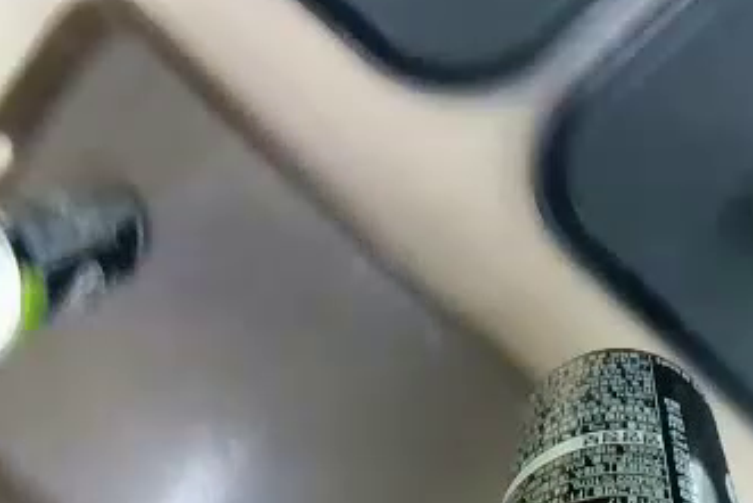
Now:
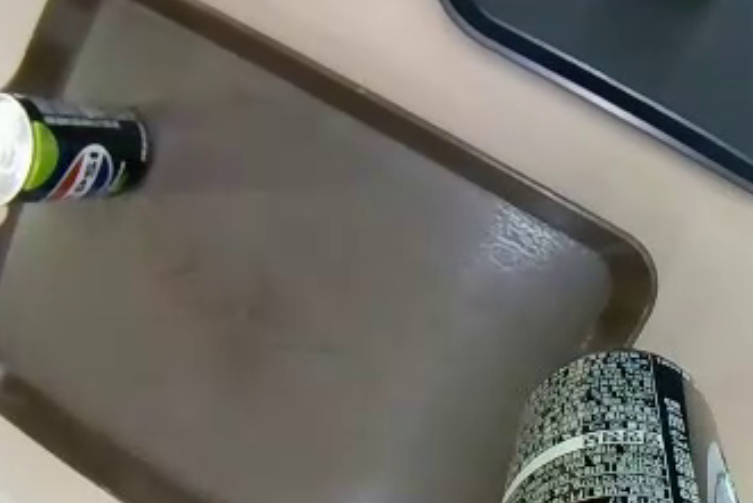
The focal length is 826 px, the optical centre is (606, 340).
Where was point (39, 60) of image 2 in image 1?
[25, 93]
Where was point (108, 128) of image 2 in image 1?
[104, 243]
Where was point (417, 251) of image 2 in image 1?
[430, 435]
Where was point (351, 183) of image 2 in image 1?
[374, 349]
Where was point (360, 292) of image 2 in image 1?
[358, 458]
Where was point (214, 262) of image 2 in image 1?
[200, 384]
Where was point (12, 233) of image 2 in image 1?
out of view
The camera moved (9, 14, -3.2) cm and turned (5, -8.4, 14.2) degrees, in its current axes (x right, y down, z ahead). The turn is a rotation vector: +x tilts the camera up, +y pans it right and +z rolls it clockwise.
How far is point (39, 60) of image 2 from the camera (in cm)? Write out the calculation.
Match in image 1: (25, 93)
Lens distortion: too large to triangulate
Estimated depth: about 38.1 cm
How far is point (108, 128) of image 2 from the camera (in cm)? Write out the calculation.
Match in image 1: (104, 243)
Lens distortion: too large to triangulate
Estimated depth: about 35.8 cm
